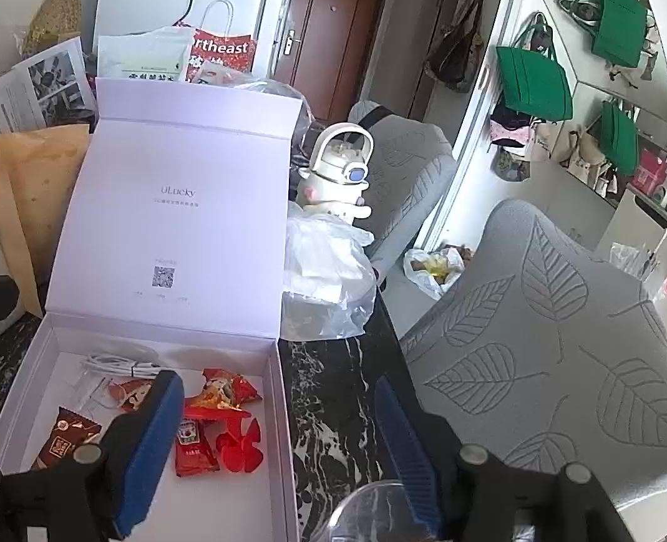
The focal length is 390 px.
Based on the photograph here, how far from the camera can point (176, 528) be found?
22.3 cm

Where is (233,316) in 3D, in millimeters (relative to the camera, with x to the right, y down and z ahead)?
(-90, 41, 336)

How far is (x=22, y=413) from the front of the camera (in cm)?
21.8

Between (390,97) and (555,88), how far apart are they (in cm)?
193.8

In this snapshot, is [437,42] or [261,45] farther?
[437,42]

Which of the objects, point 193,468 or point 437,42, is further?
point 437,42

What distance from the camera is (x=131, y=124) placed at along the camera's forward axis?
14.04 inches

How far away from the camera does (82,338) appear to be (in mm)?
301

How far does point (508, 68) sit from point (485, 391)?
5.406 ft

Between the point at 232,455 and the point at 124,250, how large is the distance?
208mm

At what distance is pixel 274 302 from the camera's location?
0.352m

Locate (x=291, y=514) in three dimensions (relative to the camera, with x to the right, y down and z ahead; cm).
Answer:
(-2.3, 16.6, 22.2)

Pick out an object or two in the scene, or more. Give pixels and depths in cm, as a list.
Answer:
- box (284, 469): 25.6 cm
- white fridge (156, 1): 73.7 cm
- dark marble table (331, 369): 41.3 cm

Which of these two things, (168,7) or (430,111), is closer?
(168,7)

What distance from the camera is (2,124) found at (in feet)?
1.146

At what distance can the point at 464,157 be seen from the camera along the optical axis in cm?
188.6

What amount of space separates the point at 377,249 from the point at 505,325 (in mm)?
255

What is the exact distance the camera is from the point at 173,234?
0.338 metres
